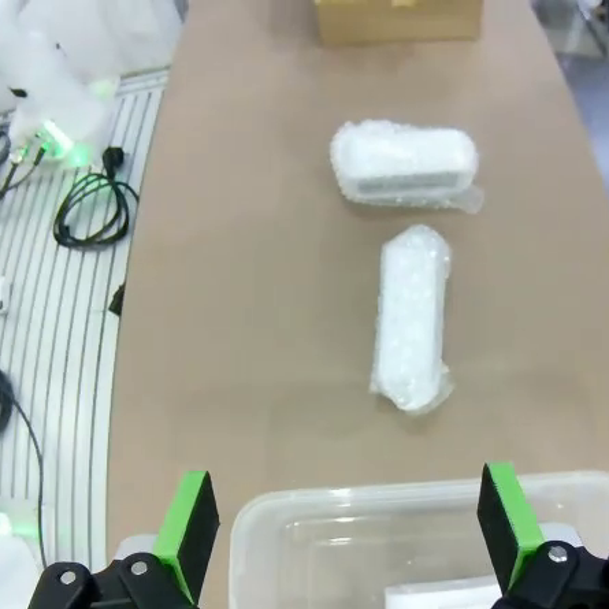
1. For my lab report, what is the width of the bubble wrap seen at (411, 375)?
The true width of the bubble wrap seen at (411, 375) is 5.7 cm.
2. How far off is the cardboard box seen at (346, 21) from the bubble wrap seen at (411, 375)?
The vector from the bubble wrap seen at (411, 375) to the cardboard box seen at (346, 21) has a length of 52.6 cm.
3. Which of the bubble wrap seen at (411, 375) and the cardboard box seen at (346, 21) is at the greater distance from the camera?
Of the two, the bubble wrap seen at (411, 375) and the cardboard box seen at (346, 21), the farther is the cardboard box.
